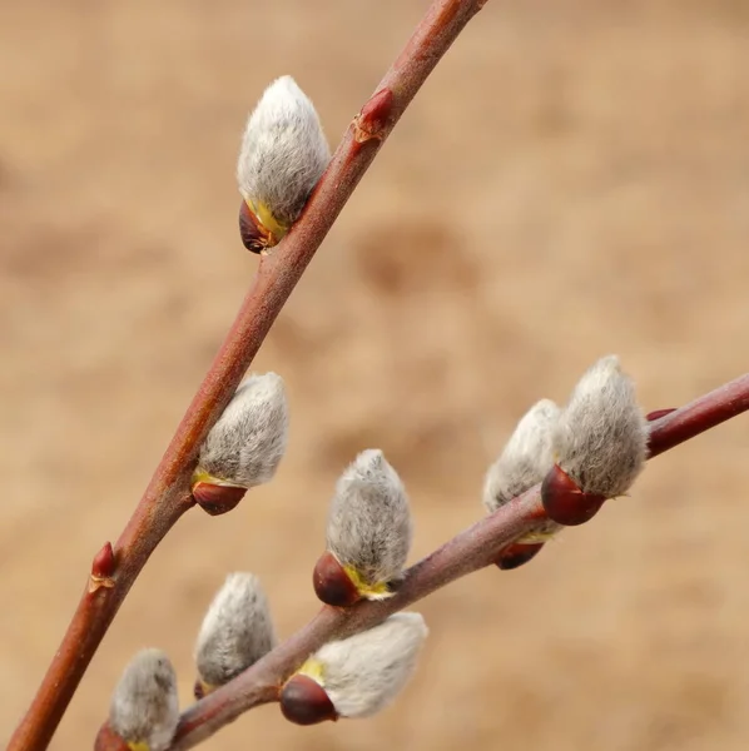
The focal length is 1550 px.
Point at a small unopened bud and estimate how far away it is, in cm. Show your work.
Location: (278, 163)
Opposite edges: (261, 250), (293, 79)
Size in the image = √((293 - 261)² + (250 - 79)²) = 174 px
Physical size ≈ 1.7 cm
Depth = focal length × physical size / size in the image = 1550 × 1.7 / 174 = 15.1 cm
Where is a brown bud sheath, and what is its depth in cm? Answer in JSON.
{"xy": [568, 500], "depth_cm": 15.1}
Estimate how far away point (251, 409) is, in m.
0.155
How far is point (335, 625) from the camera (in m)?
0.167
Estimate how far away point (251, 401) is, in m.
0.156
